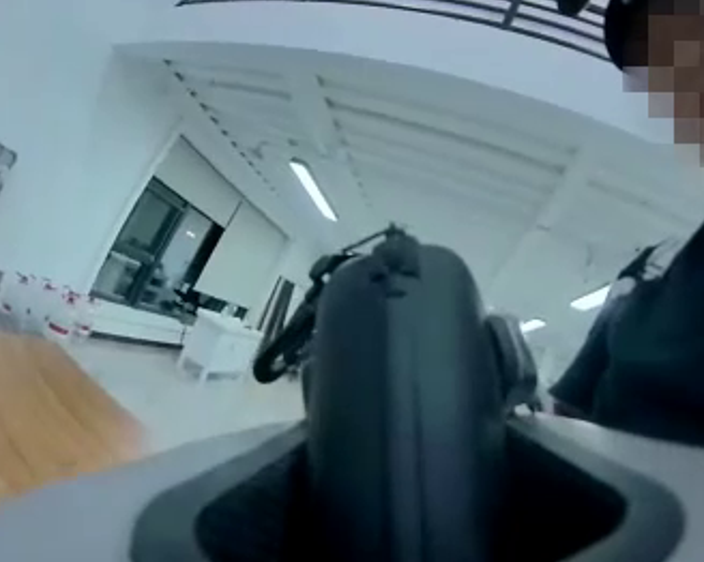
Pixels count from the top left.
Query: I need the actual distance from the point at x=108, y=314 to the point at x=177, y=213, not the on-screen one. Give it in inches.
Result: 58.0
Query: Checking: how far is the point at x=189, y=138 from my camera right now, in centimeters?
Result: 327.9
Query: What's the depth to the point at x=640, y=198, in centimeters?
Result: 150.5
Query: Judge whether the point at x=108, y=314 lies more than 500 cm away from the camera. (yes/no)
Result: no
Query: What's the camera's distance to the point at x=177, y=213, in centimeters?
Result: 389.3
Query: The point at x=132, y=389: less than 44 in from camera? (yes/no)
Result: no
